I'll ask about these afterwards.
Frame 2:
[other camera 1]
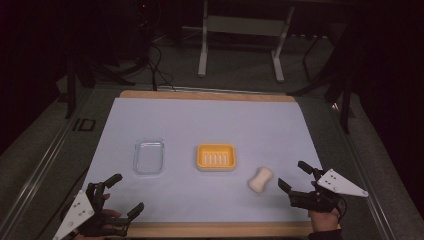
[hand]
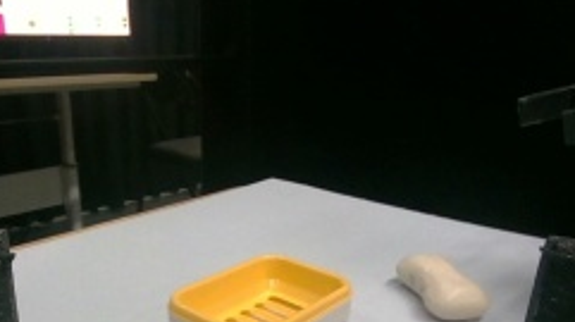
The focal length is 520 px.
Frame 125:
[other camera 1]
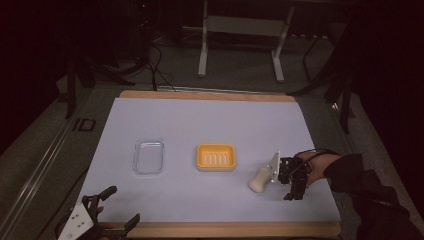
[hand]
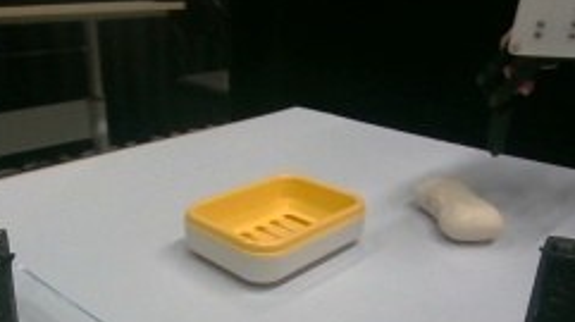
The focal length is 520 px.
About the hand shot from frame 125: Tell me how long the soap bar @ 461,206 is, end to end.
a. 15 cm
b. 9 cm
b
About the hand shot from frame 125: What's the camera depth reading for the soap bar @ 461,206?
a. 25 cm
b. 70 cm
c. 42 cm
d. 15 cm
c
